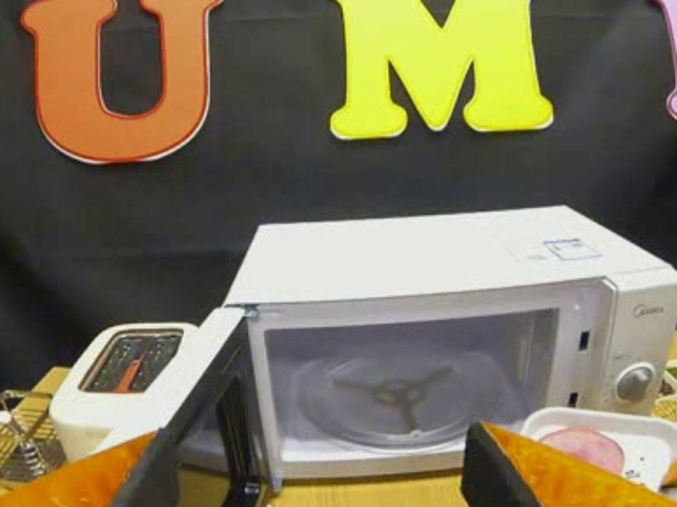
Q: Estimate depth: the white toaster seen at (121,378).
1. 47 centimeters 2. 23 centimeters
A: 1
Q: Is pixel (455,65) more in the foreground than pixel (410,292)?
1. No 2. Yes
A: 1
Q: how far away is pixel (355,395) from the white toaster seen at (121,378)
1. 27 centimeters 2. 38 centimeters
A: 1
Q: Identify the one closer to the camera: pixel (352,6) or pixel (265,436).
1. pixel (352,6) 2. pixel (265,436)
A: 2
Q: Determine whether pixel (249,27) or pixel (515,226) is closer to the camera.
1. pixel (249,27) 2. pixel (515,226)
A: 2
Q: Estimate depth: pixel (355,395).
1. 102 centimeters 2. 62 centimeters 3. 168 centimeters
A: 2
